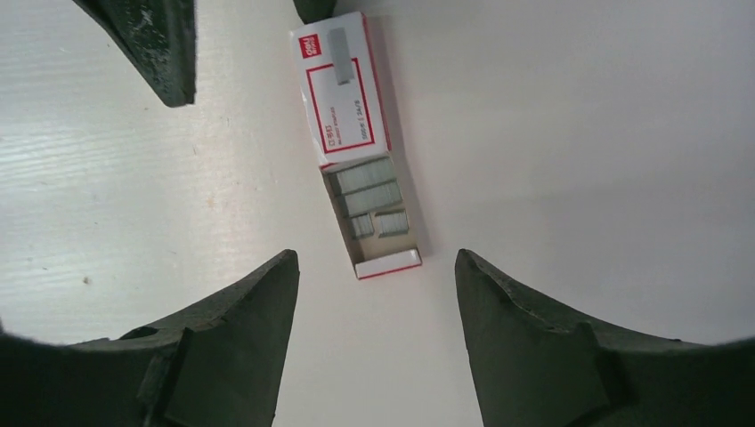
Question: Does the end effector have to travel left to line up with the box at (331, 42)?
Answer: yes

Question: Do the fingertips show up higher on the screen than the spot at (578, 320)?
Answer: Yes.

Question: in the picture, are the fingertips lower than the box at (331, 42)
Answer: Yes.

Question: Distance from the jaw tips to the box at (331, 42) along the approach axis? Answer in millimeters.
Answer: 101 mm more.

